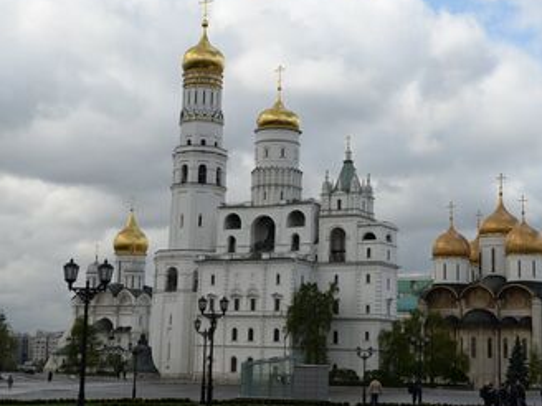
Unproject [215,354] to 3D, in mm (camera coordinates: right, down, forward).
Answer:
(-4682, 12797, 77792)

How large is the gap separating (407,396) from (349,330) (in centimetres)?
1853

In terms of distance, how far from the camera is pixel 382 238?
77415mm

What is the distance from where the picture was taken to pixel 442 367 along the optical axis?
7283 centimetres

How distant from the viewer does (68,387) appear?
64.6 metres

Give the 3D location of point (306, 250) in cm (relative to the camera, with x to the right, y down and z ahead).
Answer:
(301, 401, 7853)

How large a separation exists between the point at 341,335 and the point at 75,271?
55704mm

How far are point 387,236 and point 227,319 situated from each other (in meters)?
15.2

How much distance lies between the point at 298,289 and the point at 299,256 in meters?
2.98

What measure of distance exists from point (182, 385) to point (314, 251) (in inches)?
668

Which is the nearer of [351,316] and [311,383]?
[311,383]

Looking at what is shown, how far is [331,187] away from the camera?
79.7 metres

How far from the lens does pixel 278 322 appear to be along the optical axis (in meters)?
75.8

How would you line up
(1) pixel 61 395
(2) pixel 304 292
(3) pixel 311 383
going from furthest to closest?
(2) pixel 304 292, (1) pixel 61 395, (3) pixel 311 383

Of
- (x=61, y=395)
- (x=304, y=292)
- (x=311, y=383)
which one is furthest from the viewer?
(x=304, y=292)

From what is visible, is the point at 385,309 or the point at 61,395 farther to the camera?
the point at 385,309

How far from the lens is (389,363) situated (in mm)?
71229

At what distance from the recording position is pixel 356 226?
7751cm

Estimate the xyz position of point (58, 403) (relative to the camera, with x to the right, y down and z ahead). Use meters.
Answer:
(-8.50, 8.04, 36.62)

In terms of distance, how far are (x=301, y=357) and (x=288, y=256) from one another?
832 cm

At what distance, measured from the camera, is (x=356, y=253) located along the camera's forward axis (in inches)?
3047

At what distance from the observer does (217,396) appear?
5202 centimetres

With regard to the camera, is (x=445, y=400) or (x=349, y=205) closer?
(x=445, y=400)
